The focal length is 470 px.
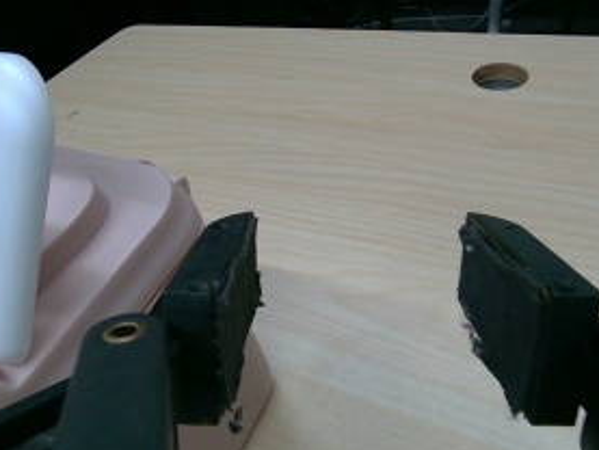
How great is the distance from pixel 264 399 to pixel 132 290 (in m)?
0.131

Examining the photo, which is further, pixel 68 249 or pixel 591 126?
pixel 591 126

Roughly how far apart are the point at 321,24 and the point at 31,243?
6.402 feet

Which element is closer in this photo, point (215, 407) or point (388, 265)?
point (215, 407)

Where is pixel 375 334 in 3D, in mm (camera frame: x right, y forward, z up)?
(44, 273, -64)

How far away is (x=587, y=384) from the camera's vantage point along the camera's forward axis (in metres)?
0.070

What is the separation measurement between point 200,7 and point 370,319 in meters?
1.591

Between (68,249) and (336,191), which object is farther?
(336,191)

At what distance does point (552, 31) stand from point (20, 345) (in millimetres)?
1922

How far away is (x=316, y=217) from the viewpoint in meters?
0.348

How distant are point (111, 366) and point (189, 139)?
1.356ft

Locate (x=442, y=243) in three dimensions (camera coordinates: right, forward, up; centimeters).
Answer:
(9.5, 30.7, -1.2)

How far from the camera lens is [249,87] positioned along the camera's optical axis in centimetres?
50.0

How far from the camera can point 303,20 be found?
1.816 m

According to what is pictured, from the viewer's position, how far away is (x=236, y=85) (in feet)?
1.675

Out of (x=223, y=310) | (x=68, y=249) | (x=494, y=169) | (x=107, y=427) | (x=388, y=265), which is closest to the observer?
(x=107, y=427)

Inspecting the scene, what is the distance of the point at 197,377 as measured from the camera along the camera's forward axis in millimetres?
76

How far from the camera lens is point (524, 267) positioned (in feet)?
0.252

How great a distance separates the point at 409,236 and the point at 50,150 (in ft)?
0.795

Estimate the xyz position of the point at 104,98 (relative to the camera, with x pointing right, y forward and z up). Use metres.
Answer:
(-0.224, 0.549, 0.147)

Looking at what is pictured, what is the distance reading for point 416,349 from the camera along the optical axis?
0.856 ft

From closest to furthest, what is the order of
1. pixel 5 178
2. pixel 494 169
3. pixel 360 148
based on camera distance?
pixel 5 178 < pixel 494 169 < pixel 360 148

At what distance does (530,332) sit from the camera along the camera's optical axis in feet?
0.237
